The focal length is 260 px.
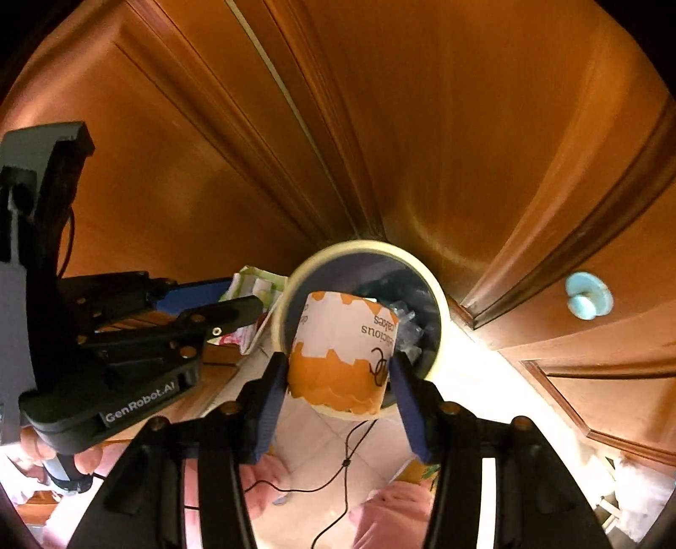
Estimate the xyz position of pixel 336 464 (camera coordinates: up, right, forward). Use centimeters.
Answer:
(-39.5, -0.4, 49.1)

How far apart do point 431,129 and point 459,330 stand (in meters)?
0.44

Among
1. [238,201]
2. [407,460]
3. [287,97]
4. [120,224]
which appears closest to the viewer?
[120,224]

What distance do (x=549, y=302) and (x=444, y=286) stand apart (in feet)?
0.83

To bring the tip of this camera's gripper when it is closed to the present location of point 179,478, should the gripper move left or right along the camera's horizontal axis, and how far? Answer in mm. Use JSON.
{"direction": "left", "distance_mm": 52}

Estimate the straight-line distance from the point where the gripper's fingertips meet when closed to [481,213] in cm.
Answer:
15.4

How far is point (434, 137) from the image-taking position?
0.15 metres

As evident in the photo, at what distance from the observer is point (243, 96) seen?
19.6cm

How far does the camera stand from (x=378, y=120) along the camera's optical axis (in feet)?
0.59

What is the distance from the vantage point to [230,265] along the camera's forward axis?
378mm

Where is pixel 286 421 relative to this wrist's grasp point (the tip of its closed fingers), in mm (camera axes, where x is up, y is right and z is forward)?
(-272, -124, 418)

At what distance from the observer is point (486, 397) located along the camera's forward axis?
44.6 cm

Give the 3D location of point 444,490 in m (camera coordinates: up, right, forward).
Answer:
(-0.048, 0.026, 0.045)

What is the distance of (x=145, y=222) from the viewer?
0.727 ft

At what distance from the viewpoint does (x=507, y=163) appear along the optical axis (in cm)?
11.2

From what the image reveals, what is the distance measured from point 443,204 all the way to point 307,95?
17.5 centimetres

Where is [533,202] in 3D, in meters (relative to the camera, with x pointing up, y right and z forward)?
(0.052, 0.116, 0.116)

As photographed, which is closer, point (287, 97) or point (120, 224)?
point (120, 224)

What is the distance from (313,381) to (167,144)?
0.828 feet

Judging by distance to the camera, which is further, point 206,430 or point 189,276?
point 189,276

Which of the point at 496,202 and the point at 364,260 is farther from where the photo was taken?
the point at 364,260

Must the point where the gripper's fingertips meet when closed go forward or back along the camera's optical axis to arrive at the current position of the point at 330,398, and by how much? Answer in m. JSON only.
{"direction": "back", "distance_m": 0.028}

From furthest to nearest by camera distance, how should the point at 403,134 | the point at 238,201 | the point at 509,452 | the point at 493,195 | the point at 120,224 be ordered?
1. the point at 238,201
2. the point at 120,224
3. the point at 403,134
4. the point at 493,195
5. the point at 509,452

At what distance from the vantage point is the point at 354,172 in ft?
1.04

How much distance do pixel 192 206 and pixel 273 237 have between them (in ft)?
0.54

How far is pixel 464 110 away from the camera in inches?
4.17
